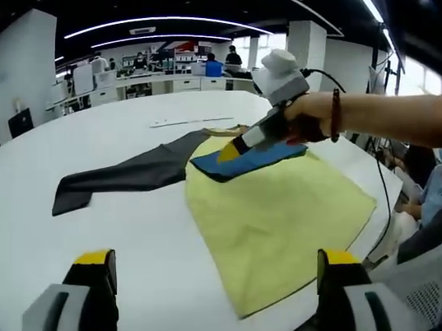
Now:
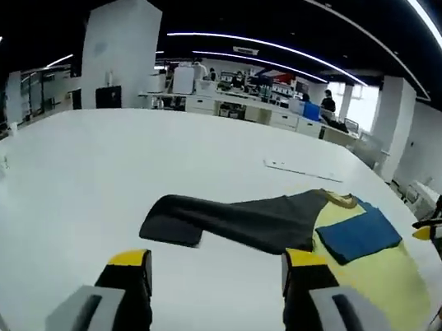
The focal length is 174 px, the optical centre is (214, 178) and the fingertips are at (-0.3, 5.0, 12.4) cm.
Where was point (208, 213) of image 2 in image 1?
[93, 179]
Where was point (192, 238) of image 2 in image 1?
[84, 201]
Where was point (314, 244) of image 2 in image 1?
[187, 172]
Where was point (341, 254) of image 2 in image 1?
[217, 173]
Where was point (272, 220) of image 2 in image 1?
[146, 166]
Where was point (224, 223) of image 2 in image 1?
[105, 181]
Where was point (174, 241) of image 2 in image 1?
[72, 208]
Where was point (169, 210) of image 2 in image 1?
[67, 187]
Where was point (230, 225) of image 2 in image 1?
[110, 181]
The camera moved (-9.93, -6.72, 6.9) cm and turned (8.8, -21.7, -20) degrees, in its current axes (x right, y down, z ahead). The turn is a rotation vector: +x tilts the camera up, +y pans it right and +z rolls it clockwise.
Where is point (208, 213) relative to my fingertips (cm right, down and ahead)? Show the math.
In image 1: (93, 179)
Lens distortion: too large to triangulate
Depth by eye ≈ 27.0 cm
Right of the camera ≈ -0.9 cm
Down from the camera ≈ 5.6 cm
From the fingertips = (right, down, depth) − fingertips = (-0.9, 5.6, 27.0) − (-0.3, 5.0, 12.4) = (-0.6, 0.6, 14.6) cm
Between the fingers? no
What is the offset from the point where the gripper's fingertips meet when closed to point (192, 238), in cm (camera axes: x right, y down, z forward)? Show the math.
In image 1: (84, 201)
Lens distortion: too large to triangulate
Depth by eye ≈ 23.6 cm
Right of the camera ≈ -3.2 cm
Down from the camera ≈ 8.5 cm
From the fingertips = (right, down, depth) − fingertips = (-3.2, 8.5, 23.6) − (-0.3, 5.0, 12.4) = (-2.9, 3.5, 11.2) cm
Between the fingers? no
